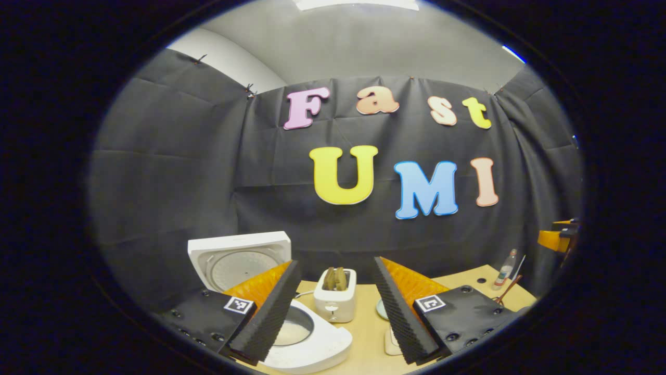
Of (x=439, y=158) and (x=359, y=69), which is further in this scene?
(x=359, y=69)

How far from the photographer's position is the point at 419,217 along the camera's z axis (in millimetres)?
748

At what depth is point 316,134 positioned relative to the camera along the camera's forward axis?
905mm

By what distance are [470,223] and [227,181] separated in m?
1.46

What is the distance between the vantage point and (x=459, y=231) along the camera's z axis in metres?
0.69

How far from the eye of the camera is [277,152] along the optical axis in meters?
0.93

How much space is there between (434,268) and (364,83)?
1.38m

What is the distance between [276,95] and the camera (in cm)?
99.3

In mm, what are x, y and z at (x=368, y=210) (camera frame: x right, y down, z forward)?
(180, 113, 809)

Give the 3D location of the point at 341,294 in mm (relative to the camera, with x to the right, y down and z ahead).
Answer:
(27, 388, 443)

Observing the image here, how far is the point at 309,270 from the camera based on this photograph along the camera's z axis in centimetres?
83.2

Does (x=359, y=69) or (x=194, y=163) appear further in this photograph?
(x=359, y=69)

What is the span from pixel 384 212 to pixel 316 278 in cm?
57.3

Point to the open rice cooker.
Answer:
(291, 328)

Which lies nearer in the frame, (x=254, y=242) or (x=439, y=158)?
(x=254, y=242)

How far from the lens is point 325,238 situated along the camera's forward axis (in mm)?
832

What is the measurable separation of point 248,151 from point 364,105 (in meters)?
0.80

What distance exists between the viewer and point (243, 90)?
948 mm
